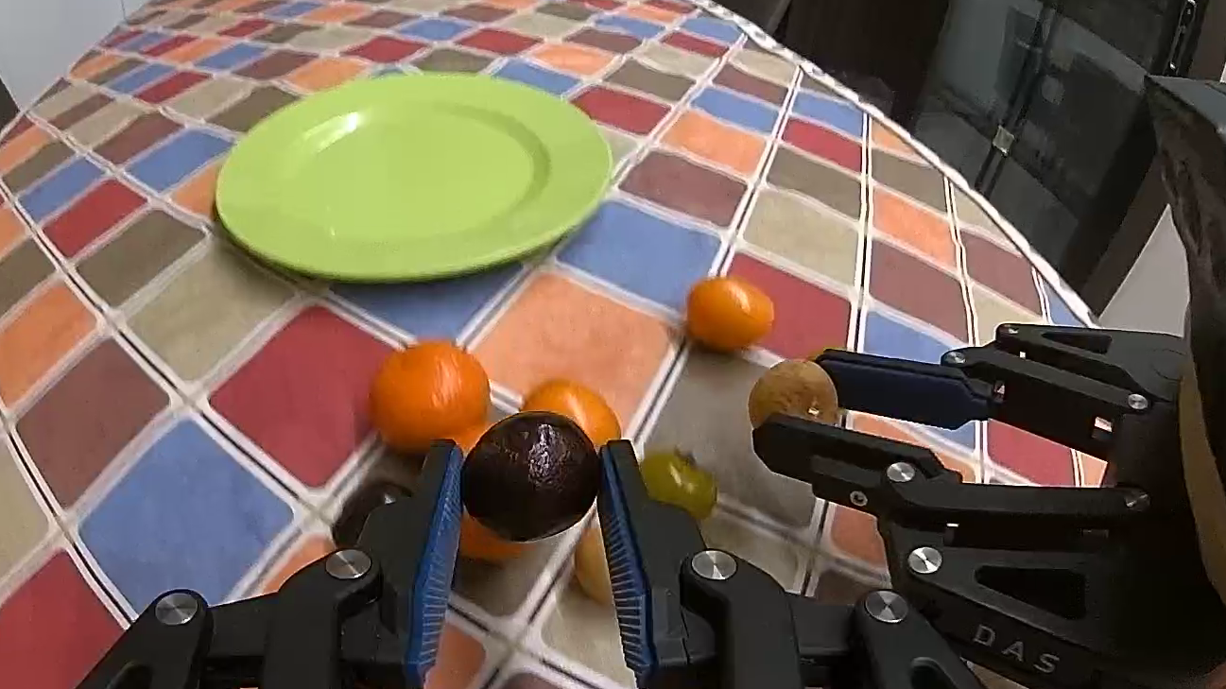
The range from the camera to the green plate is 12 inches.
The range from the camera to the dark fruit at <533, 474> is 4 inches.
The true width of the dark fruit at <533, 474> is 1 inch.
